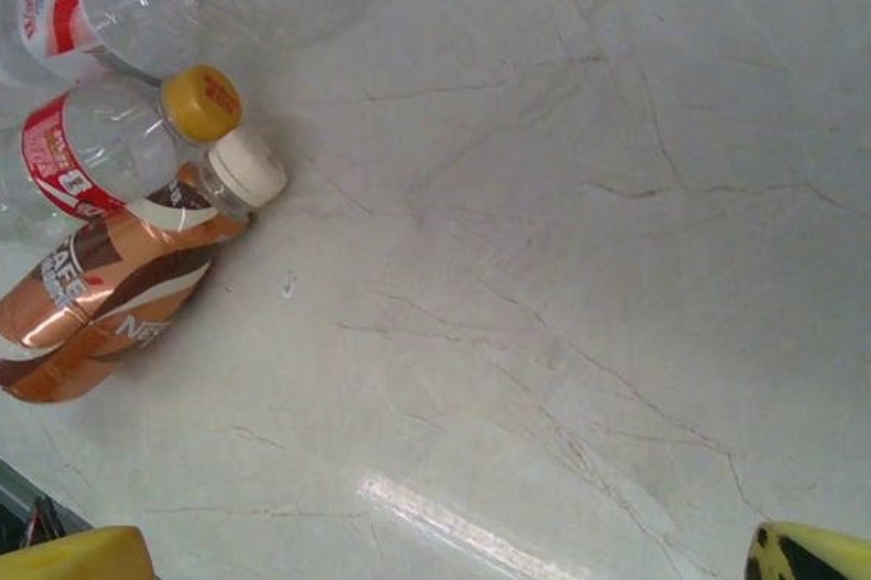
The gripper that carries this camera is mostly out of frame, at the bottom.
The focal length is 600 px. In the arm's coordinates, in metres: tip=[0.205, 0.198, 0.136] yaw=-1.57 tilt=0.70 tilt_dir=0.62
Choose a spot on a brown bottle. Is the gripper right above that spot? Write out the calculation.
Brown bottle: at (104, 294)
Where the gripper would land: (606, 463)
Offset right in the image ≈ -0.202 m
Offset up in the image ≈ 0.068 m
Image right, in the arm's axes = (cos(yaw), sin(yaw)) = (cos(-1.57), sin(-1.57)) = (0.001, -1.000)
Image up, in the arm's axes = (-sin(yaw), cos(yaw)) = (1.000, 0.001)
Move = offset right · image right + offset up · image up = -0.202 · (0.001, -1.000) + 0.068 · (1.000, 0.001) = (0.068, 0.202) m
New position = tip + move = (0.205, 0.198) + (0.068, 0.202) = (0.273, 0.400) m
Length of the move = √(0.068² + 0.202²) = 0.213 m
Lined up (within 0.02 m)? 0.213 ≥ 0.02, so no
